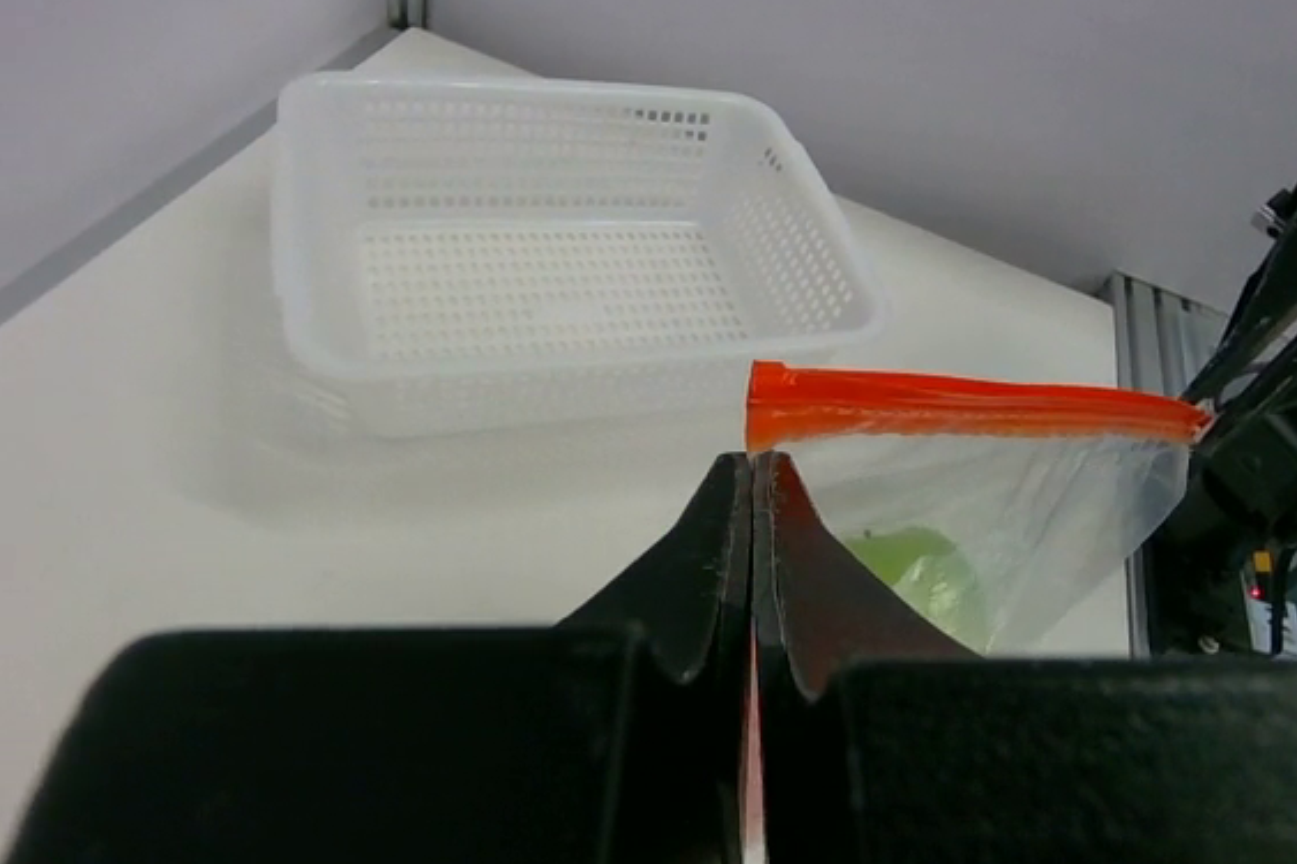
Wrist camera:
**Question:** Quick one: is the white basket under 200 mm wide?
A) No
B) Yes
**Answer:** A

